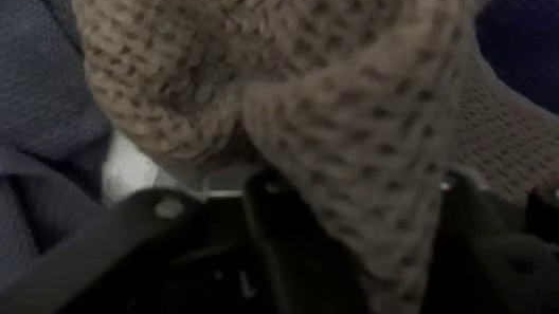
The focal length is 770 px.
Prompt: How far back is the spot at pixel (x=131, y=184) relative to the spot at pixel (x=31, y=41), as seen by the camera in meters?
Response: 0.078

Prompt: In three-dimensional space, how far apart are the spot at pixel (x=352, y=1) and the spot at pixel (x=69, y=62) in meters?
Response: 0.270

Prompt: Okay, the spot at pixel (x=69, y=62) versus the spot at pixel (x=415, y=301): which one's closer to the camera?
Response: spot at pixel (x=415, y=301)

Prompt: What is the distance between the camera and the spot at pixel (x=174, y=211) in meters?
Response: 0.121

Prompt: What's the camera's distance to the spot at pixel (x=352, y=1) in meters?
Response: 0.111

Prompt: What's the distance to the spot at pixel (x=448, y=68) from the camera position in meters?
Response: 0.108

